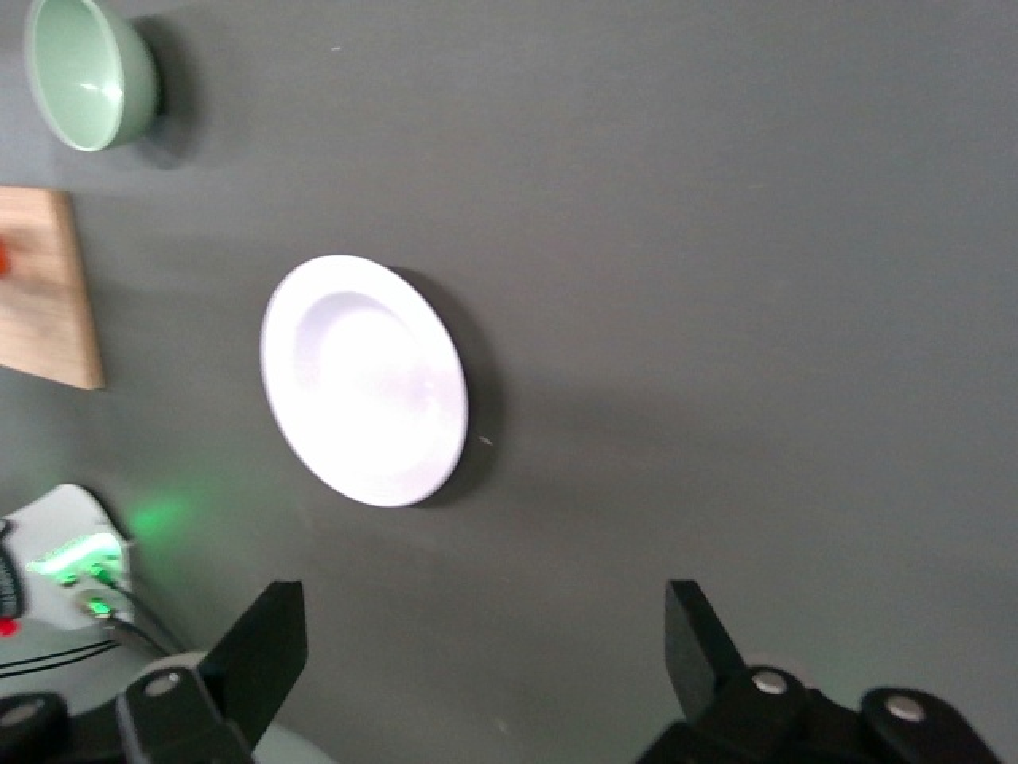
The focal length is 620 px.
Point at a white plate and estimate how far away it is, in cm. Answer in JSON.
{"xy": [361, 373], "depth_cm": 54.9}
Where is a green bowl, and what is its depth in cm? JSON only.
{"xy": [93, 78], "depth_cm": 58.9}
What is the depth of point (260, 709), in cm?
12.6
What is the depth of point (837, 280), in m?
0.366
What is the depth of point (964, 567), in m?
0.375
